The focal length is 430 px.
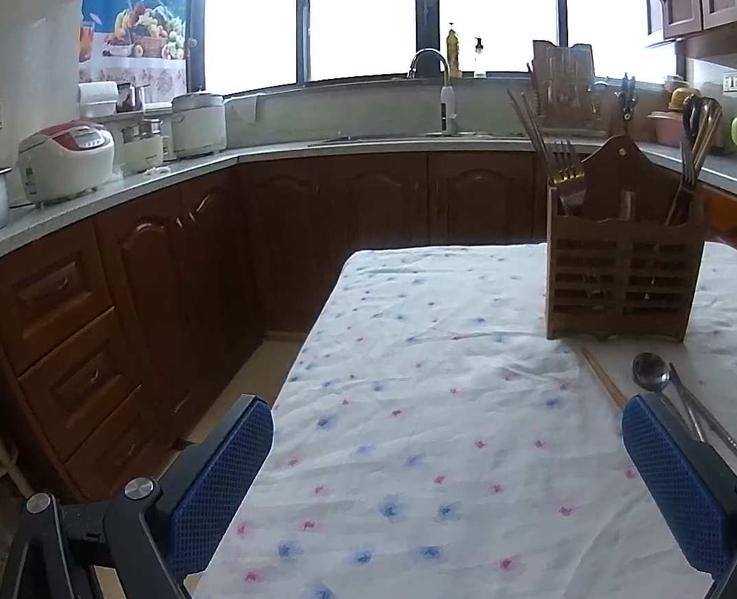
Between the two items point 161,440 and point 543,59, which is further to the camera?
point 543,59

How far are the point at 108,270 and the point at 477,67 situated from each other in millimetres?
1735

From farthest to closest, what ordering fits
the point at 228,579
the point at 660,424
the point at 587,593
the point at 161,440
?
the point at 161,440
the point at 228,579
the point at 587,593
the point at 660,424

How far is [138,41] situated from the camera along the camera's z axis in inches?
62.55

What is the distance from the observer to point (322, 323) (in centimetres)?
47.4

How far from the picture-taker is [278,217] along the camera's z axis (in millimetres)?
1582

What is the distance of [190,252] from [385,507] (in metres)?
1.28

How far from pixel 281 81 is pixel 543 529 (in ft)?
7.68

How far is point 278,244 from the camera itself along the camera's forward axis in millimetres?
1631

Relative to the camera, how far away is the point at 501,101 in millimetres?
1747

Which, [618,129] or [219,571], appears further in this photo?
[618,129]

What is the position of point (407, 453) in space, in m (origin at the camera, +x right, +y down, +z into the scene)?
(0.023, 0.102, 0.275)

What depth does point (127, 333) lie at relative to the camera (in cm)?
105.8

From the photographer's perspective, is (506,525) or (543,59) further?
(543,59)

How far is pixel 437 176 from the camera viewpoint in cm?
138.0

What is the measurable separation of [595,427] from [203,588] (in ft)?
0.88

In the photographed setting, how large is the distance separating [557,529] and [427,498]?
0.08 metres

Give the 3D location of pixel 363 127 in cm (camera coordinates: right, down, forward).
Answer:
(-4.0, -80.7, 194.6)

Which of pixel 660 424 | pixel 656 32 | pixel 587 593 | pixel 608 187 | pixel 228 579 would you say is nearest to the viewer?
pixel 660 424

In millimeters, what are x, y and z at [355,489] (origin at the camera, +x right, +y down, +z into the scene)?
(-11, 116, 251)

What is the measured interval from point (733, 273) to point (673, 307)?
247mm

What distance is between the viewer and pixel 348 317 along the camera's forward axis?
0.47 metres

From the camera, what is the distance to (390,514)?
23.0cm
